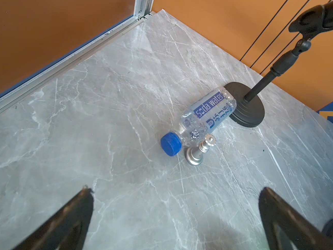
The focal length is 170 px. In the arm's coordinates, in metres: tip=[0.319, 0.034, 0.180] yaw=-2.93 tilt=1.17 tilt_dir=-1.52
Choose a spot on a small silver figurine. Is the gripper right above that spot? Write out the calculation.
Small silver figurine: at (196, 152)
Where the gripper would land: (127, 228)
Error right in the picture: about 0.089 m
Error up in the picture: about 0.091 m
Picture right, in the arm's axes = (cos(yaw), sin(yaw)) = (cos(-2.93), sin(-2.93)) = (-0.978, -0.210)
Picture up, in the arm's axes = (-sin(yaw), cos(yaw)) = (0.210, -0.978)
Move = error right * picture right + error up * picture up = 0.089 * (-0.978, -0.210) + 0.091 * (0.210, -0.978) = (-0.068, -0.108) m
Goal = tip + move = (0.319, 0.034) + (-0.068, -0.108) = (0.251, -0.074) m
Length of the move = sqrt((-0.068)^2 + (-0.108)^2) = 0.128 m
Lined up (within 0.02 m)? 0.128 >= 0.02, so no
